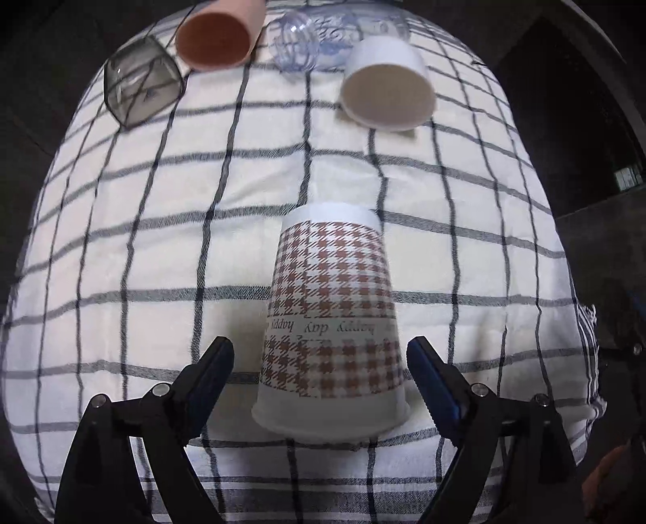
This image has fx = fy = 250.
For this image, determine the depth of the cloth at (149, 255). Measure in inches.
Maybe 5.5 inches.
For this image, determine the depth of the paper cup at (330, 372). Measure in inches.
Maybe 3.2 inches.
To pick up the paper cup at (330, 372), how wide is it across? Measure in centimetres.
Best guess: 5.4 centimetres.
